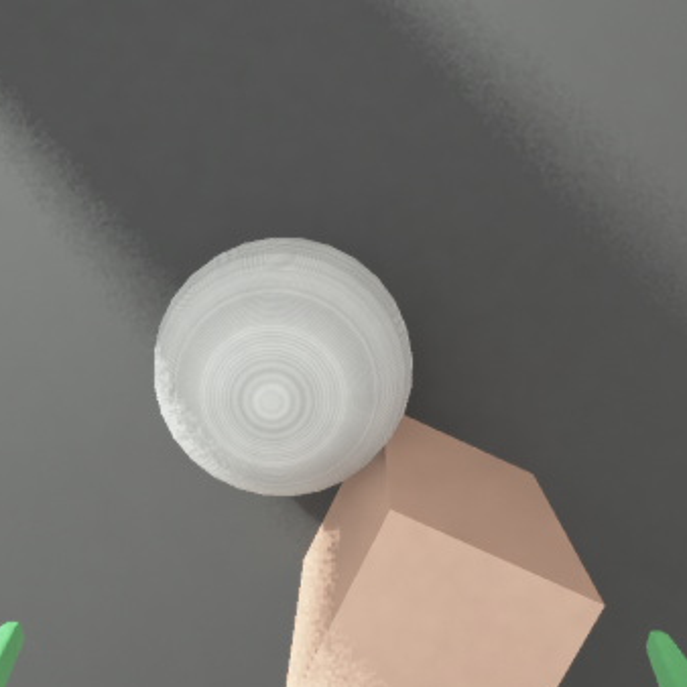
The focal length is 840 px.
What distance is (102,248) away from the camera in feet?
0.814

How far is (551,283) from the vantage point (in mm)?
248

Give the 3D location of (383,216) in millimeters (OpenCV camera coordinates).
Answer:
(12, -37, 244)

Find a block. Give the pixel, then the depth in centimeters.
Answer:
(435, 612), 18.6 centimeters

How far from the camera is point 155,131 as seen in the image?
0.789ft

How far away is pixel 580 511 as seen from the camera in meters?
0.263

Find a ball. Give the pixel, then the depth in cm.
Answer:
(283,366), 18.7 cm

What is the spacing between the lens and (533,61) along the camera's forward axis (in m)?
0.234

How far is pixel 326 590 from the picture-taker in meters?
0.210

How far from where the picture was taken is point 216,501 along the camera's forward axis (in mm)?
265

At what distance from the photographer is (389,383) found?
200 millimetres
